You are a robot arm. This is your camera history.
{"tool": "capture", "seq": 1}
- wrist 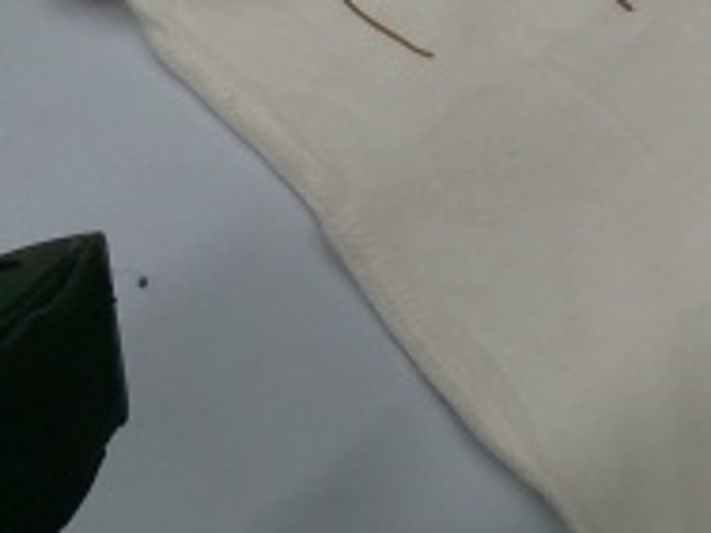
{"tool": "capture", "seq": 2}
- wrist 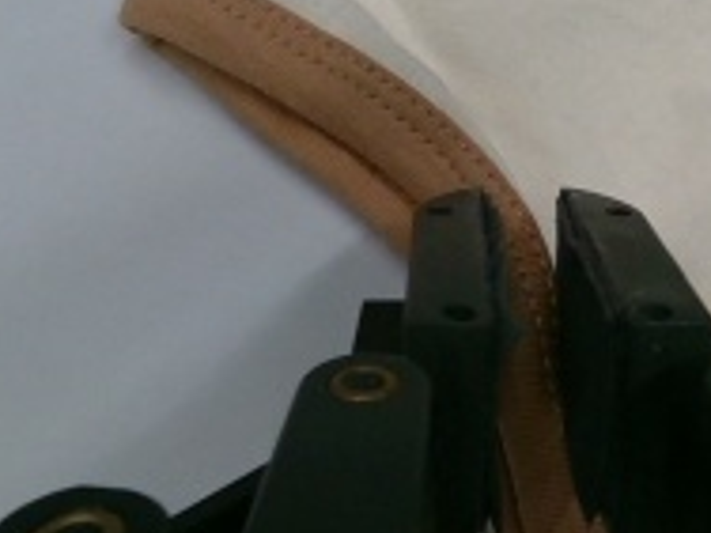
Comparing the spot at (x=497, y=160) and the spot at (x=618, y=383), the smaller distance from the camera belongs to the spot at (x=618, y=383).
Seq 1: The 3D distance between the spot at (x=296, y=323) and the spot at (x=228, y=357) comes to 1.2cm.
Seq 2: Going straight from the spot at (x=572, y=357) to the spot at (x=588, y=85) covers 4.5cm.
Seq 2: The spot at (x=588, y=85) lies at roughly 11.3cm from the camera.
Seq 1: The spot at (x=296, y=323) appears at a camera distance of 14.2cm.
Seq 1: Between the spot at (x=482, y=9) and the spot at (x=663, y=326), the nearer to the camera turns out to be the spot at (x=663, y=326).
